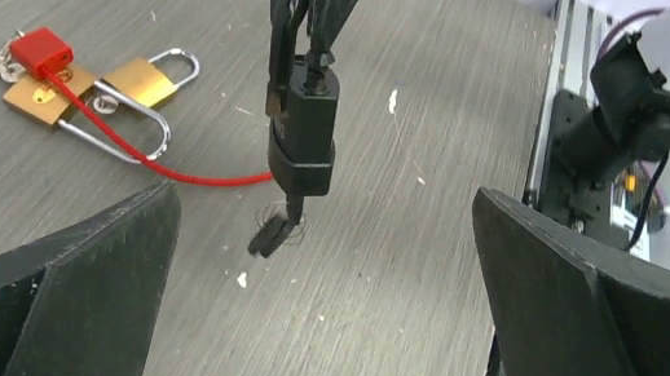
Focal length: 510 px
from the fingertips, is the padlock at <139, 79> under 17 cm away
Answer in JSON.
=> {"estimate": false}
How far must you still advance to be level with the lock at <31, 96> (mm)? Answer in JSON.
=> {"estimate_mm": 189}
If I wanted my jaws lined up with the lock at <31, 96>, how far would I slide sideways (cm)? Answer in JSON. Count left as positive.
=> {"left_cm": 23}
